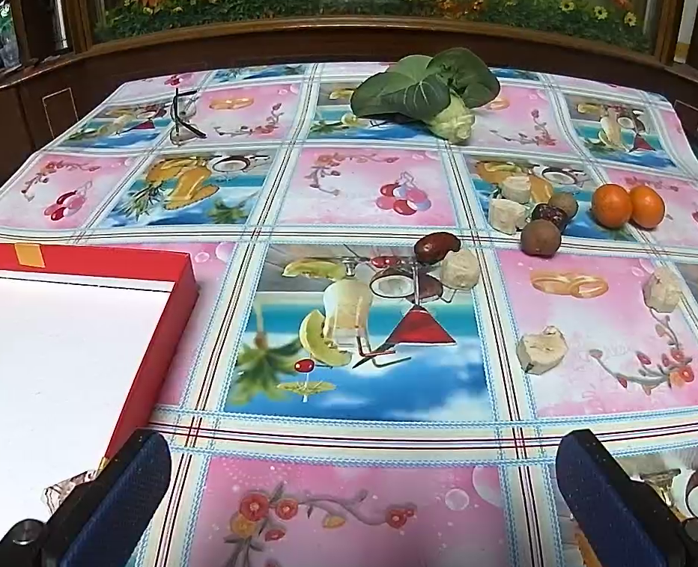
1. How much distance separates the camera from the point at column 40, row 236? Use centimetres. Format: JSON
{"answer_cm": 30.0}
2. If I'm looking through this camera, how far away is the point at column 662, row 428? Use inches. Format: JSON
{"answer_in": 6.8}
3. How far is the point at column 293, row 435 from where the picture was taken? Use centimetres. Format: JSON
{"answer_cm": 18.1}
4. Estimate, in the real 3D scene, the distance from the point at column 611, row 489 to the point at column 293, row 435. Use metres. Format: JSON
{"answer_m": 0.132}
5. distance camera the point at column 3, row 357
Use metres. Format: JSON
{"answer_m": 0.197}
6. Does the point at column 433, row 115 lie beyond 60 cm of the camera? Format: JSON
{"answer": false}
